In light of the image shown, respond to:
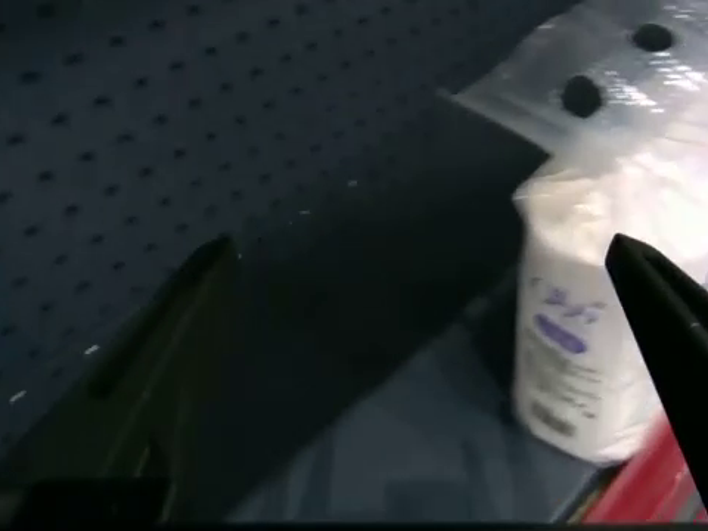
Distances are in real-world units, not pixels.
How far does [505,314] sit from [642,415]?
5.17 inches

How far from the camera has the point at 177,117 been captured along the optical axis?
12.91 inches

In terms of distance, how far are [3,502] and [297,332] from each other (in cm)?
30.1

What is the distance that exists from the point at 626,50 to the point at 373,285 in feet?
0.767

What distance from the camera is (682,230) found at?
16.1 centimetres

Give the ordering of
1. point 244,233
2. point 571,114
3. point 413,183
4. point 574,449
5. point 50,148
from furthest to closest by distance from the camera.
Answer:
point 413,183, point 244,233, point 50,148, point 574,449, point 571,114

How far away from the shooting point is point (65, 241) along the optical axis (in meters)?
0.314

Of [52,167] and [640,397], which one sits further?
[52,167]

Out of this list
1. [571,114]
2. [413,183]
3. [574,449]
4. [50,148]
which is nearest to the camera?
[571,114]

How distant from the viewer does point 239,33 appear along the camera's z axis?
0.333 meters

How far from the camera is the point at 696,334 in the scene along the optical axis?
8.7 cm

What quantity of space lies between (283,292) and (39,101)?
20.1 centimetres

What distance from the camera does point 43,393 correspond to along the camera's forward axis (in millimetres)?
335

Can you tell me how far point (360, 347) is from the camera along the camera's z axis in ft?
1.131

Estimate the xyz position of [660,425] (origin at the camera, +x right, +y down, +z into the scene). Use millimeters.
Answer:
(160, 84, 240)

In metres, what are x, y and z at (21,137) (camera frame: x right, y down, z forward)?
(-0.189, -0.073, 0.283)

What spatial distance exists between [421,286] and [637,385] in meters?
0.193

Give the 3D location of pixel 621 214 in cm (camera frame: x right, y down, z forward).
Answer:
(8.9, -1.7, 15.6)

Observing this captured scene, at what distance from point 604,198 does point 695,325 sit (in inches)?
3.05

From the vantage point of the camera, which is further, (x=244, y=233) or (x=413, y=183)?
(x=413, y=183)

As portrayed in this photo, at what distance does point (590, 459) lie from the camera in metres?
0.243

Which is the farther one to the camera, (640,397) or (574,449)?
(574,449)

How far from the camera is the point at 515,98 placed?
202mm
